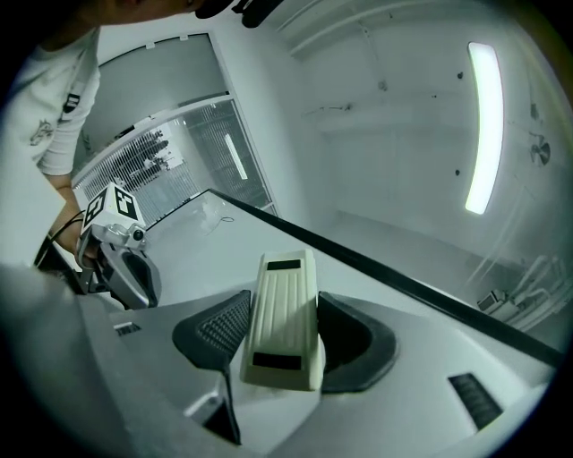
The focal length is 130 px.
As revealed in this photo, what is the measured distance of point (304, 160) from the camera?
6.047ft

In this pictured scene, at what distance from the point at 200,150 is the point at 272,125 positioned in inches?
35.36

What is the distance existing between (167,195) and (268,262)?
1464 mm

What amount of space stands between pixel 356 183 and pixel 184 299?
2400 millimetres

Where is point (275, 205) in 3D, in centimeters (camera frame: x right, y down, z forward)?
(-15.4, -28.3, 174.2)

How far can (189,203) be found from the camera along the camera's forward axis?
0.550 metres

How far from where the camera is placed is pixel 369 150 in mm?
1553

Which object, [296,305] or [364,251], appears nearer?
[296,305]

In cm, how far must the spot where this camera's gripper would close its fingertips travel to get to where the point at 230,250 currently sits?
13.8

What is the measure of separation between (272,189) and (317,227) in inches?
45.83

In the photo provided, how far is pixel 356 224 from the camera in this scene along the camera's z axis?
237.1 centimetres

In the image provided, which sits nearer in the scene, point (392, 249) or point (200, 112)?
point (200, 112)

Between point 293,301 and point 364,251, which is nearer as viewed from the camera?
point 293,301

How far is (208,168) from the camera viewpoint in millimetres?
1162

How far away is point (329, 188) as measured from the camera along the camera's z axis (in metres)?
2.305

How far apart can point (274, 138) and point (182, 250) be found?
5.520ft

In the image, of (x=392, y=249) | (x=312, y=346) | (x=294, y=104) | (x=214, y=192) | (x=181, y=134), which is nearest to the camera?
(x=312, y=346)

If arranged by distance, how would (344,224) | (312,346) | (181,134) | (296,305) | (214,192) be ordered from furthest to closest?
(344,224)
(181,134)
(214,192)
(296,305)
(312,346)

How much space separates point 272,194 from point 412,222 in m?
2.102

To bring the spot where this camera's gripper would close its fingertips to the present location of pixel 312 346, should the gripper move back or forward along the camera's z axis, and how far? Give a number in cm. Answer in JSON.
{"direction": "back", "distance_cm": 3.7}

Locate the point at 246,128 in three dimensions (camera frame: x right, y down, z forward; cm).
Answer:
(-42.4, -103.4, 120.3)

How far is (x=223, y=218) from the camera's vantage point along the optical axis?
1.037 ft

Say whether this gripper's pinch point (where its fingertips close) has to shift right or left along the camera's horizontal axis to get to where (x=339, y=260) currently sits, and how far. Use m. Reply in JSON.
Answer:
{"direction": "right", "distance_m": 0.067}

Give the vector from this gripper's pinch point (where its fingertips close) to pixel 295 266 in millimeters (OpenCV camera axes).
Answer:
(13, -21, 1)

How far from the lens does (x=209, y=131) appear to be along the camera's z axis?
1039 millimetres

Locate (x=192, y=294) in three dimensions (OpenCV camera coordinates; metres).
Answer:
(-0.137, 0.098, 0.159)

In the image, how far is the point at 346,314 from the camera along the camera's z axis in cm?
6.1
